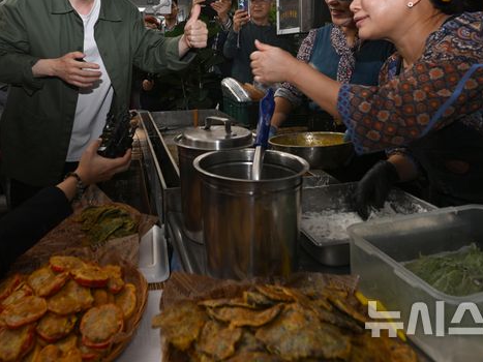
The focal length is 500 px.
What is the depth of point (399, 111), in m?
1.210
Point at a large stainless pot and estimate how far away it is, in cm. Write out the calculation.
Pixel: (250, 213)
Endpoints: (248, 149), (252, 277)
Size in pixels = sqrt((252 - 248)^2 + (277 - 149)^2) = 128 px
True size ≈ 24.4 cm
Depth = focal length * true size / size in pixels = 500 * 24.4 / 128 = 95.3 cm
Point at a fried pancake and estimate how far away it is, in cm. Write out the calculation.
Pixel: (244, 315)
Endpoints: (209, 314), (280, 311)
Size in pixels = sqrt((280 - 209)^2 + (314 - 311)^2) = 71 px
True size ≈ 11.9 cm
Depth = focal length * true size / size in pixels = 500 * 11.9 / 71 = 83.8 cm
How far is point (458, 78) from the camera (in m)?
1.187
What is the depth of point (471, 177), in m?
1.394
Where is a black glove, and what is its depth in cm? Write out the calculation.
Pixel: (374, 187)
Endpoints: (358, 213), (391, 162)
Size in pixels = sqrt((391 - 358)^2 + (213 - 162)^2) = 61 px
True size ≈ 15.6 cm
Depth = focal length * true size / size in pixels = 500 * 15.6 / 61 = 127.9 cm
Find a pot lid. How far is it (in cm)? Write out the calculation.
Pixel: (215, 136)
Endpoints: (176, 139), (251, 133)
Size in pixels = sqrt((251 - 176)^2 + (139 - 133)^2) = 75 px
True size ≈ 18.9 cm
Depth = focal length * true size / size in pixels = 500 * 18.9 / 75 = 126.0 cm
